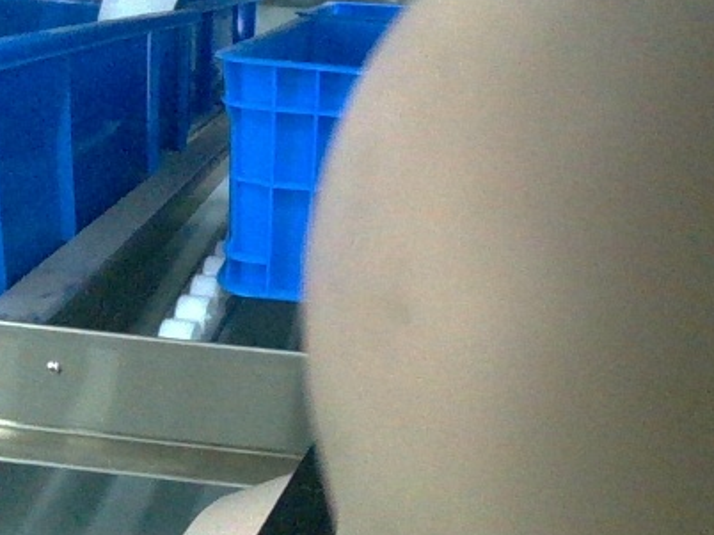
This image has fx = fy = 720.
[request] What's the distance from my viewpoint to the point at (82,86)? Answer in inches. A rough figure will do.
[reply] 21 in from the camera.
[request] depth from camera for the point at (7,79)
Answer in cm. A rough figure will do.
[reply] It's about 44 cm away.
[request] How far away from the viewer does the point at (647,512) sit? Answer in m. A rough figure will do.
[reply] Roughly 0.06 m from the viewpoint.
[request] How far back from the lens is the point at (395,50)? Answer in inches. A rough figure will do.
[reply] Maybe 3 in.
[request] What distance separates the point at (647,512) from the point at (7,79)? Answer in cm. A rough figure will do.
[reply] Around 47 cm.
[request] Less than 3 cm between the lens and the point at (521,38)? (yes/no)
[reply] no
